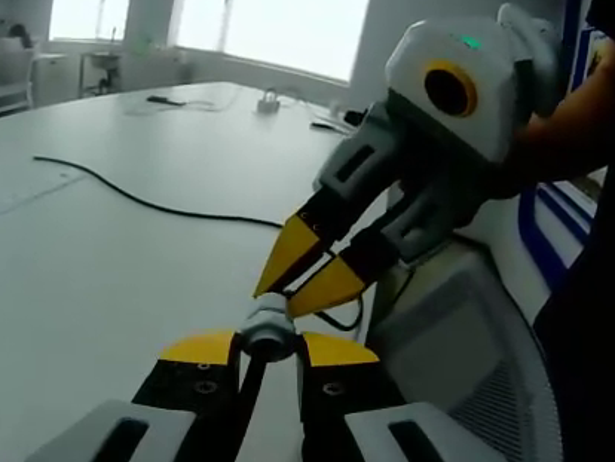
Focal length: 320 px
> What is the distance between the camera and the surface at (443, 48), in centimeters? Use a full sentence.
In camera coordinates, the surface at (443, 48) has a depth of 10.8 centimeters.
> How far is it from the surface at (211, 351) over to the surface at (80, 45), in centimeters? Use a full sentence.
In the real scene, the surface at (211, 351) and the surface at (80, 45) are separated by 458.8 centimeters, point to point.
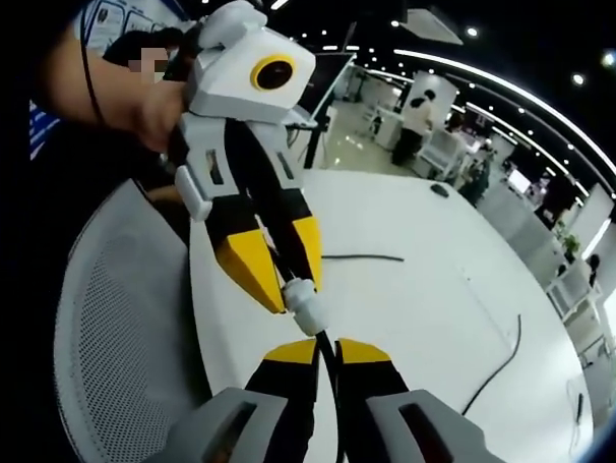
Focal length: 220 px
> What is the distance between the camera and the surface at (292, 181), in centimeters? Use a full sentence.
In camera coordinates, the surface at (292, 181) has a depth of 13.8 centimeters.
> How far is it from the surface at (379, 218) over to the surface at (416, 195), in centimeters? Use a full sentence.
In the real scene, the surface at (379, 218) and the surface at (416, 195) are separated by 30.3 centimeters, point to point.
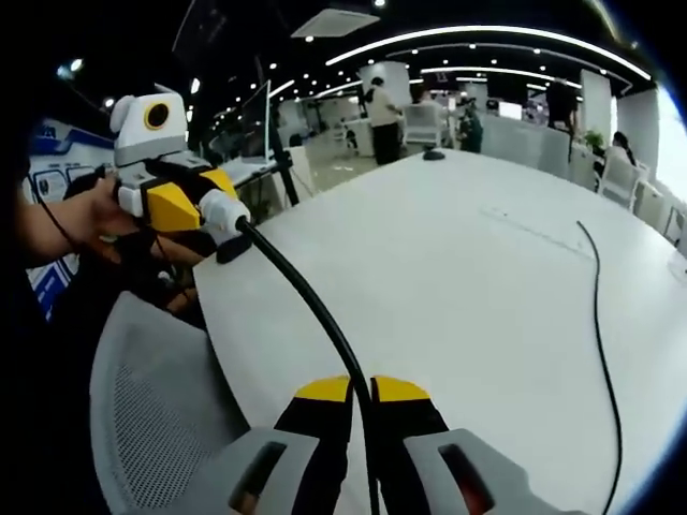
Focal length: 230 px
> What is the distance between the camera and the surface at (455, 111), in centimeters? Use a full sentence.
In camera coordinates, the surface at (455, 111) has a depth of 266.5 centimeters.
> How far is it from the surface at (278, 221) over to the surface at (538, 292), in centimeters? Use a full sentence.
In the real scene, the surface at (278, 221) and the surface at (538, 292) are separated by 60.0 centimeters, point to point.
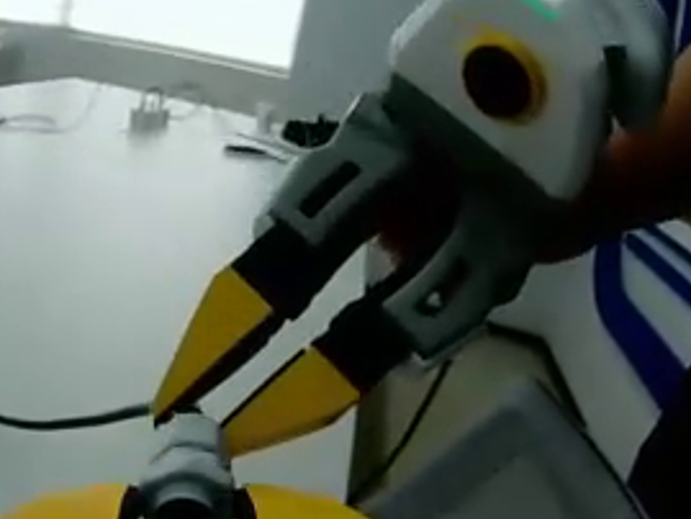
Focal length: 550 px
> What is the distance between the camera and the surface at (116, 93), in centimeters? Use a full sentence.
In camera coordinates, the surface at (116, 93) has a depth of 179.6 centimeters.
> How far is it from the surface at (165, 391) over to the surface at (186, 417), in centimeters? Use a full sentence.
In the real scene, the surface at (165, 391) and the surface at (186, 417) are separated by 1.5 centimeters, point to point.
